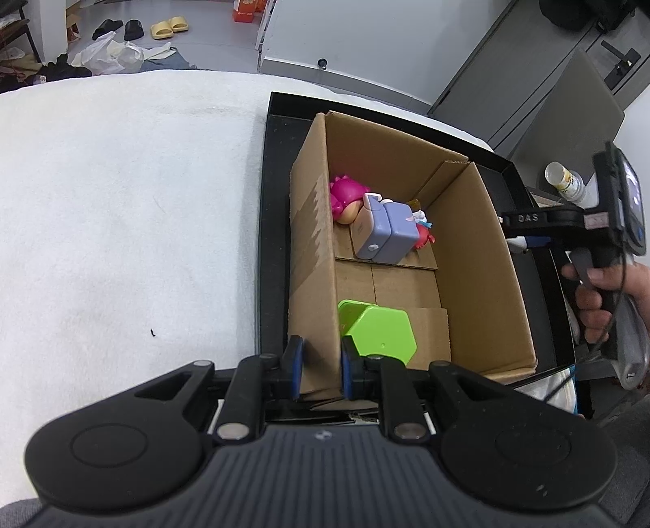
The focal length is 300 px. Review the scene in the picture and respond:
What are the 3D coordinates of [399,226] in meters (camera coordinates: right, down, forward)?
(0.063, -0.038, 0.241)

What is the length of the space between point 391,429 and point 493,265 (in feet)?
0.693

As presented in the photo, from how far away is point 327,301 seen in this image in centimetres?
14.7

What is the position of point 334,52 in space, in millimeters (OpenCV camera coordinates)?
(53, -994, 1101)

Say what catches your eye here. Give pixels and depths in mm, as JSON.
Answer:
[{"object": "lilac box-shaped toy", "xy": [386, 238], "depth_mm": 241}, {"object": "pink-haired figurine", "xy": [345, 199], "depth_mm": 256}, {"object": "white cloth-covered table", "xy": [121, 223], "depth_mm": 221}, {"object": "green hexagonal block", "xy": [382, 334], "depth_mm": 179}, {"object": "open cardboard box", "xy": [310, 243], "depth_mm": 182}, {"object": "black tray", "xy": [266, 227], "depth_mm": 264}]

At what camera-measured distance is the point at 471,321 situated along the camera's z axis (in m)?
0.243

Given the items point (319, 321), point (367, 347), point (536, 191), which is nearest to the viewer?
point (319, 321)

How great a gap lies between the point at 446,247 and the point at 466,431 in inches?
9.96

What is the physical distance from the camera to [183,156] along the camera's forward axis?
271 millimetres

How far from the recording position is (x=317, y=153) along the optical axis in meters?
0.191

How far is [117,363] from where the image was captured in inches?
6.95

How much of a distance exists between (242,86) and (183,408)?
404 millimetres

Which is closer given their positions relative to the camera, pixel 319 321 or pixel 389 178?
pixel 319 321

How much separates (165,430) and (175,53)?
5.061 feet

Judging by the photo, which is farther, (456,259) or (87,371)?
(456,259)

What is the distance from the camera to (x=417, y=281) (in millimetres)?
286

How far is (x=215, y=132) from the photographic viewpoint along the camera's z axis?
297 millimetres

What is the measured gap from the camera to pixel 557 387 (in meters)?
0.300
